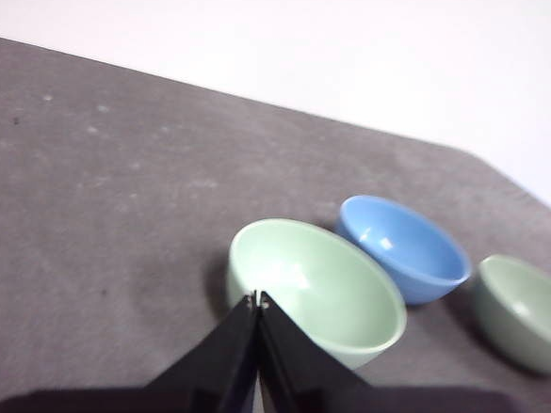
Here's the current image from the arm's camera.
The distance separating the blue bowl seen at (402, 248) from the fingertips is 16 in.
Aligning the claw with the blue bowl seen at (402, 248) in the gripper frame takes 7 in right and 5 in down.
